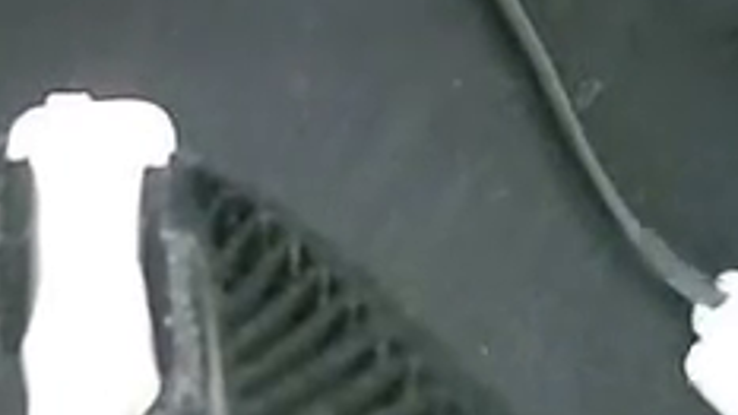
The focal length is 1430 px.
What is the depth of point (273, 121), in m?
0.234
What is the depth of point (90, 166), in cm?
13.4
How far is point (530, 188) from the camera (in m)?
0.241
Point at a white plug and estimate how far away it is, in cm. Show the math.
Position in the image: (80, 346)
Endpoints: (20, 350), (156, 350)
Size in the image = 156 - 20 = 136 px
Actual size ≈ 1.2 cm
Depth = focal length · actual size / size in the image = 1430 · 1.2 / 136 = 12.6 cm
